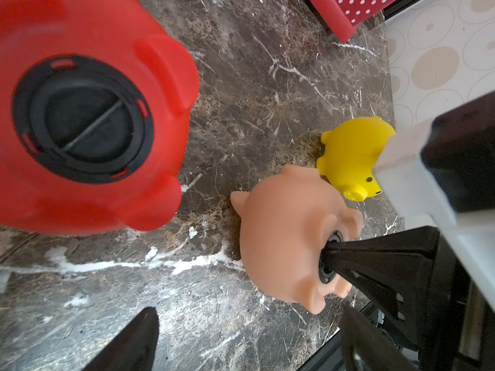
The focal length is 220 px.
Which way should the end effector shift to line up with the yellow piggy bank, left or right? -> right
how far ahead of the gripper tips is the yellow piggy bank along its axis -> 24.2 centimetres
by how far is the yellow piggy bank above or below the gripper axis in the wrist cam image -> up 0.7 centimetres
